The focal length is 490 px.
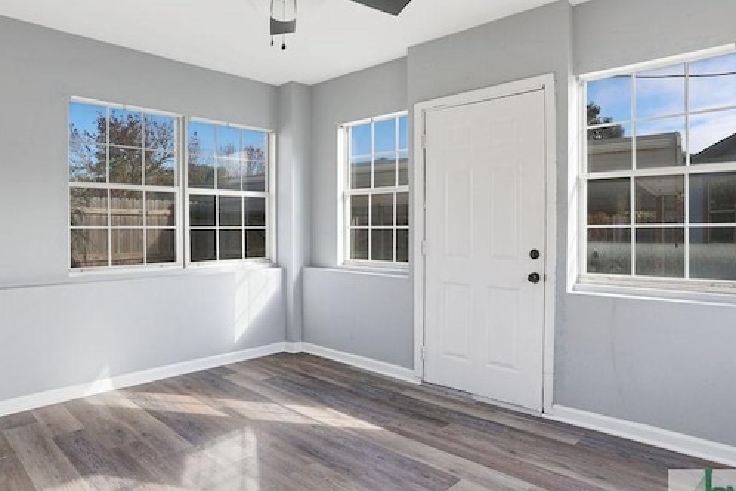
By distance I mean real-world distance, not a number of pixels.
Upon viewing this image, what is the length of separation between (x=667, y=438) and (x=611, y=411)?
1.02 ft

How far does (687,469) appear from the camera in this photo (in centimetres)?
272

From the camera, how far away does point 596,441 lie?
10.00 ft

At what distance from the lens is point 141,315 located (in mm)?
4074

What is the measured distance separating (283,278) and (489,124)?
105 inches

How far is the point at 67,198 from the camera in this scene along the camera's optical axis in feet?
12.1

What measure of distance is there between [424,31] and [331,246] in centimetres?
227

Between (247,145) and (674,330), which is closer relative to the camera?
(674,330)

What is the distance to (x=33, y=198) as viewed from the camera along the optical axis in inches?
138

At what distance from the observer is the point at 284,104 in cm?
509

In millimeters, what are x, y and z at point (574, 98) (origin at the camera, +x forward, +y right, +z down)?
(3341, 1417, -1016)

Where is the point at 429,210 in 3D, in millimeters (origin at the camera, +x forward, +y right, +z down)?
(4012, 501, -291)

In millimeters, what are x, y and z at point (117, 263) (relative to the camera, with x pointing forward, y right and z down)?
(4074, -2120, 153)

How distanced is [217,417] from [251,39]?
2.89 meters

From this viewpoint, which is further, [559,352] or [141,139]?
[141,139]

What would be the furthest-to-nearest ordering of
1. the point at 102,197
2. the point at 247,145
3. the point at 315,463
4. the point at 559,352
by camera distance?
the point at 247,145
the point at 102,197
the point at 559,352
the point at 315,463

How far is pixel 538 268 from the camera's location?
11.2 ft

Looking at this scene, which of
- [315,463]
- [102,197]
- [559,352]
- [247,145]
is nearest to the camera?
[315,463]

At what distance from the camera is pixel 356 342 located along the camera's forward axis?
4.65m

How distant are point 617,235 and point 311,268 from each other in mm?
2904

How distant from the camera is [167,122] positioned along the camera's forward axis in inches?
172

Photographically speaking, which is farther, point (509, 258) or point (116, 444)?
point (509, 258)

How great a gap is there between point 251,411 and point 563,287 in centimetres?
233
